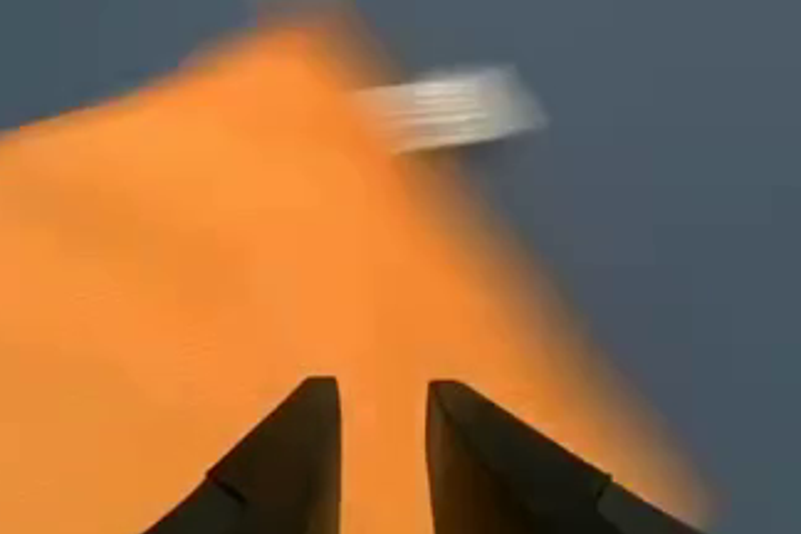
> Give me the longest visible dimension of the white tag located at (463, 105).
Estimated 42 millimeters.
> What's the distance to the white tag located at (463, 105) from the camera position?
Depth: 225 millimeters.
